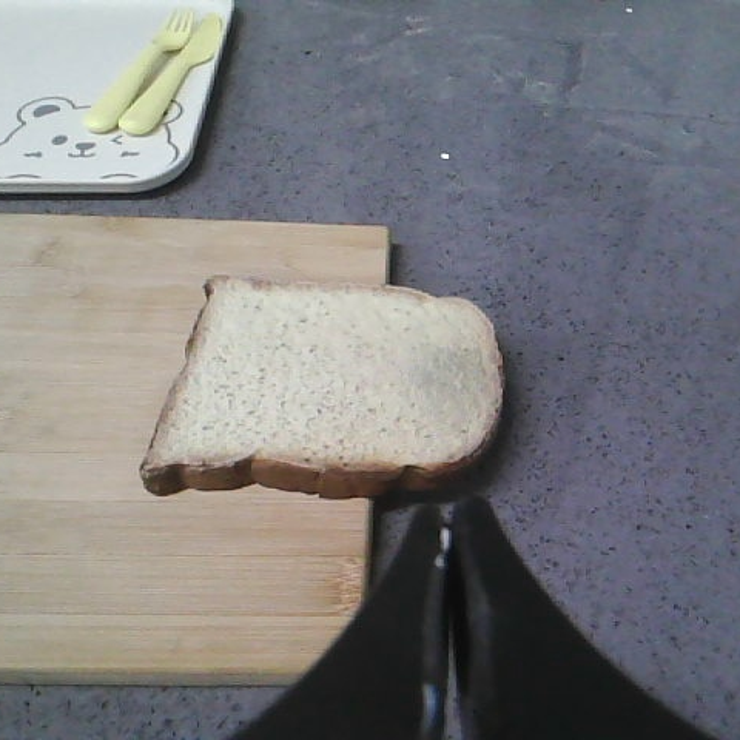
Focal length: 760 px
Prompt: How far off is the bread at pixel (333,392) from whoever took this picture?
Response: 0.313 meters

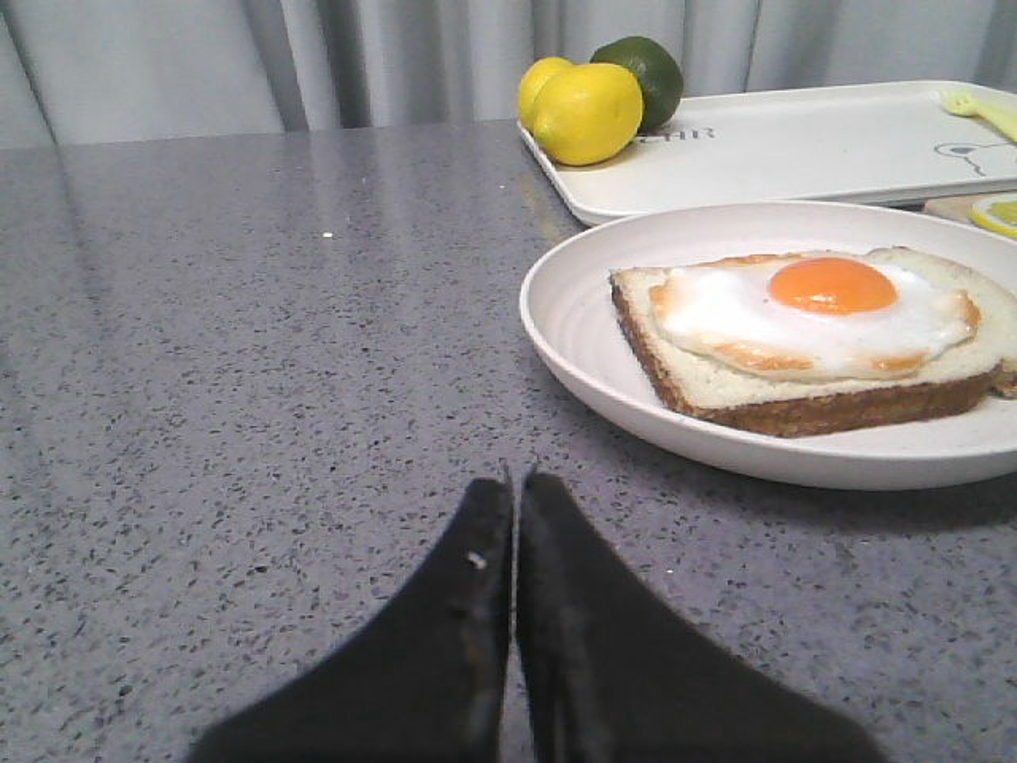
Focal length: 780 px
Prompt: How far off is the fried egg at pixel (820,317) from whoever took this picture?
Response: 0.261 meters

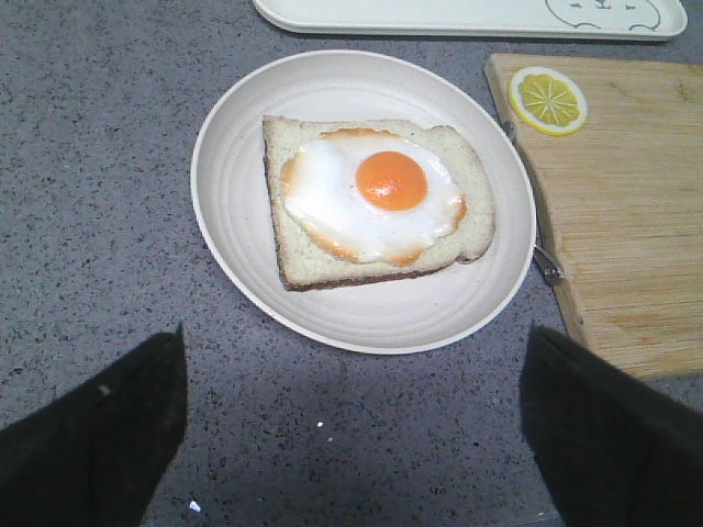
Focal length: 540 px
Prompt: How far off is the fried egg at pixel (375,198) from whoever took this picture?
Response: 0.303 meters

